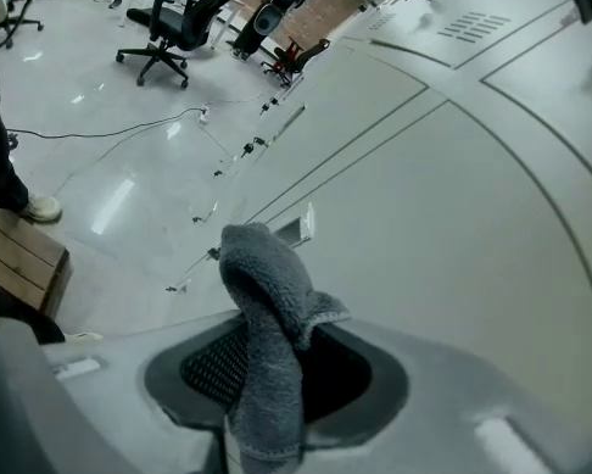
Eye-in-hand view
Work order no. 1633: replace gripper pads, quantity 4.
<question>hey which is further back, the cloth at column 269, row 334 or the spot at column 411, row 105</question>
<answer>the spot at column 411, row 105</answer>
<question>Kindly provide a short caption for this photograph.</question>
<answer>Grey cloth at a robot gripper indoors</answer>
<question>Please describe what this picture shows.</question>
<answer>A grey cloth hangs over part of a gripper in the foreground, in front of a large pale panelled surface, with a glossy floor, office chairs, a cable and part of a person's leg and shoe visible to the left.</answer>
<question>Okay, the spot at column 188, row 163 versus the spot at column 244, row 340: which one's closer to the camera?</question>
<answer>the spot at column 244, row 340</answer>
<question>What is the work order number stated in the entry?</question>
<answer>1633</answer>
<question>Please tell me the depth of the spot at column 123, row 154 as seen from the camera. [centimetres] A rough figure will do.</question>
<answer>67 centimetres</answer>
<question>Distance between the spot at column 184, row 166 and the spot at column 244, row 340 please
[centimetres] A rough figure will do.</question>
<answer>113 centimetres</answer>
